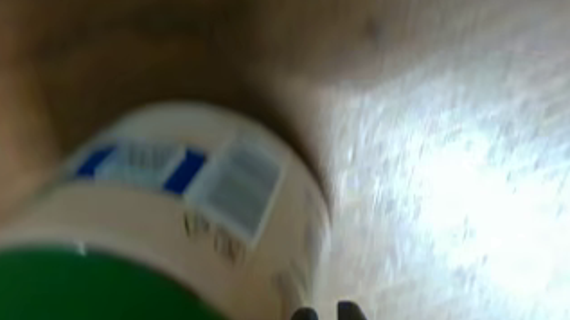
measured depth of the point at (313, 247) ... 13 centimeters.
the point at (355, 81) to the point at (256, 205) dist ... 4 centimeters.
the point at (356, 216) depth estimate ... 15 centimeters.
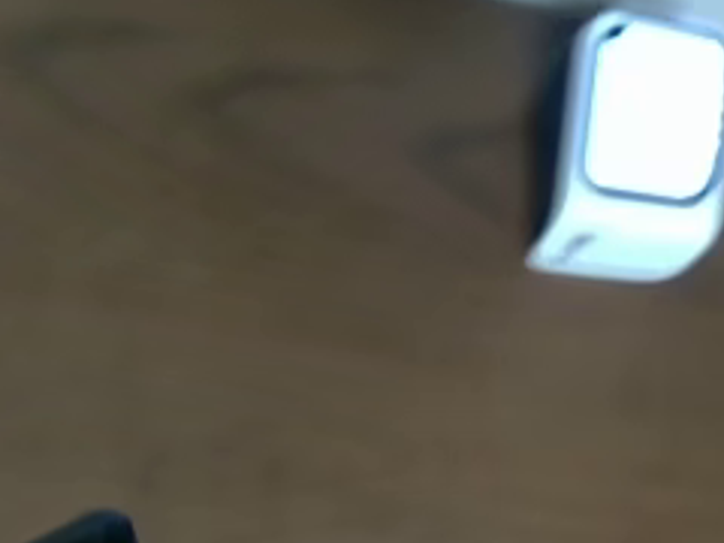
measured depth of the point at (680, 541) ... 50 centimeters.
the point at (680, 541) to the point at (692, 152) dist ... 20 centimeters.
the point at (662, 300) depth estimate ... 53 centimeters.
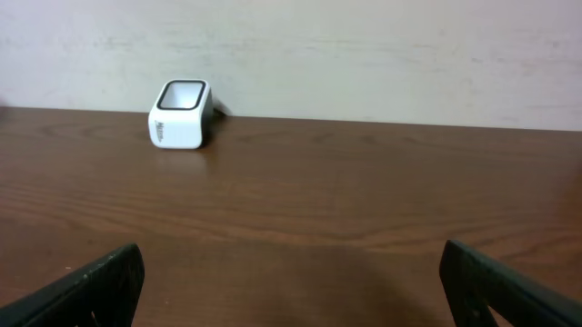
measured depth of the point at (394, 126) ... 57 centimeters.
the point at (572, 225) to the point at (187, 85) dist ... 57 centimeters.
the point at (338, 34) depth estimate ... 52 centimeters.
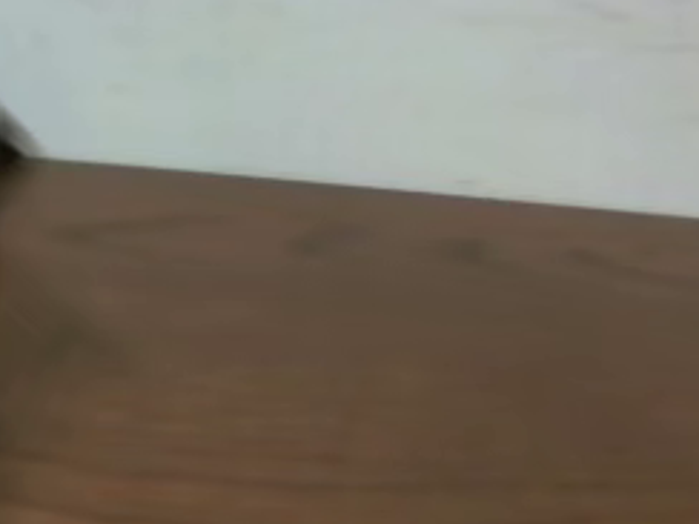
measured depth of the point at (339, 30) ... 57 centimeters.
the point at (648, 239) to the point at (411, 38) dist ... 19 centimeters.
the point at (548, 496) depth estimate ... 36 centimeters.
